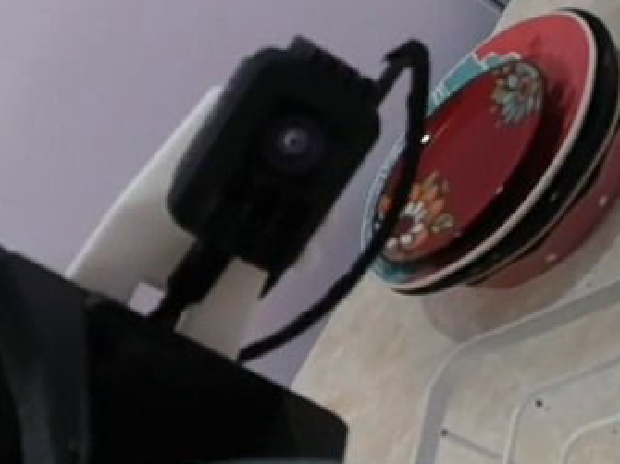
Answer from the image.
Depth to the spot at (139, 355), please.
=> Around 21.6cm.
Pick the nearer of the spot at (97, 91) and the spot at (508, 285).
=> The spot at (508, 285).
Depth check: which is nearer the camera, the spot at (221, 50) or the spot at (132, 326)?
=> The spot at (132, 326).
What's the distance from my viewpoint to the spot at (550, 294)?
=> Around 55.3cm.
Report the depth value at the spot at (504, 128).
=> Around 60.4cm.
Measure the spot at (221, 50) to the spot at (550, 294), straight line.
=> Around 37.6cm.
